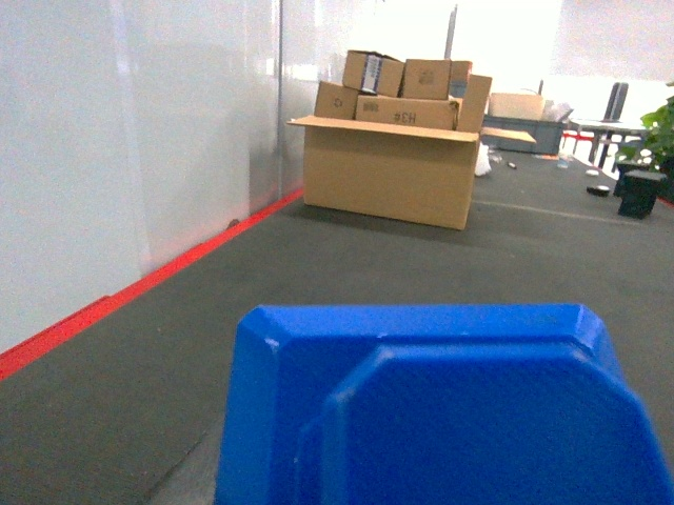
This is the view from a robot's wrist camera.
<question>Work out which of point x=72, y=436 and the white wall @ x=105, y=158 is closer to the camera.</question>
<answer>Point x=72, y=436.</answer>
<question>closer to camera: point x=289, y=110 or point x=404, y=316?</question>
<answer>Point x=404, y=316.</answer>
<question>How far off is point x=275, y=144 from whoever took this picture? I need it in centimetres.</question>
<answer>121.8 cm.</answer>
<question>Which is farther out, point x=336, y=217 or point x=159, y=406?</question>
<answer>Point x=336, y=217.</answer>
